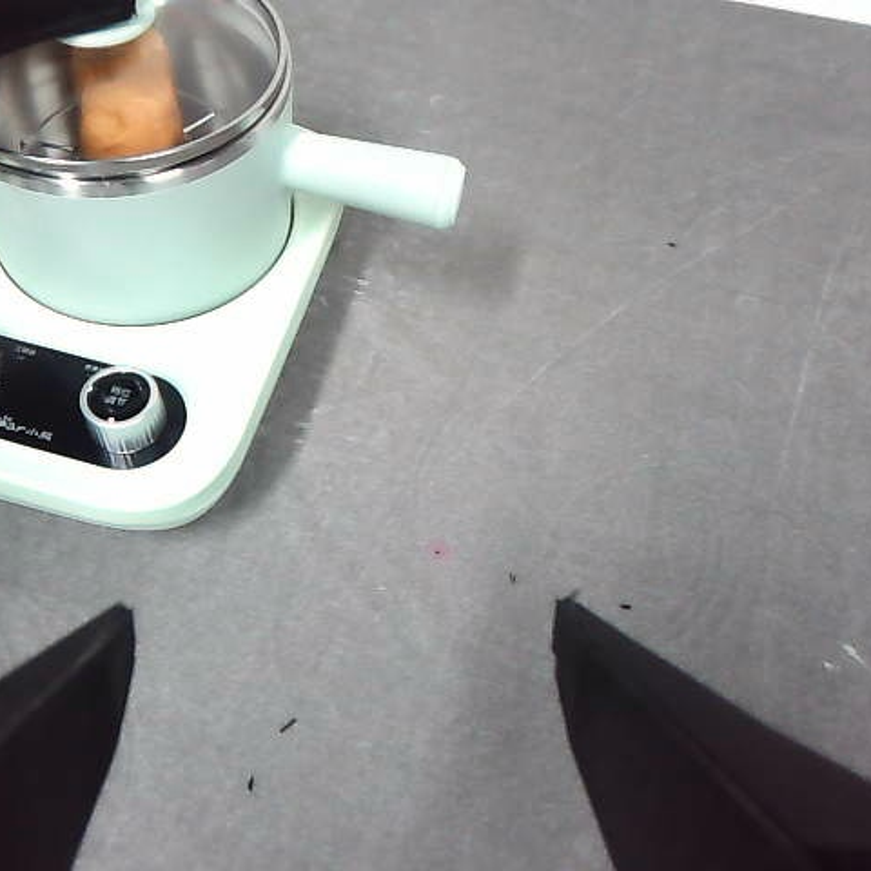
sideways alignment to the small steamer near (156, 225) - left by 7.8 cm
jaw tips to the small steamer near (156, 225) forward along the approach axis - 24.5 cm
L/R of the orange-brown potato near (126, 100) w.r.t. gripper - left
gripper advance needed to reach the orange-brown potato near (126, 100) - 27.4 cm
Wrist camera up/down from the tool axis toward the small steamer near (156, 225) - up
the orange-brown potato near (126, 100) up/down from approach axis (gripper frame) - up by 7.7 cm
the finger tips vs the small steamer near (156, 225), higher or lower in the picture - lower
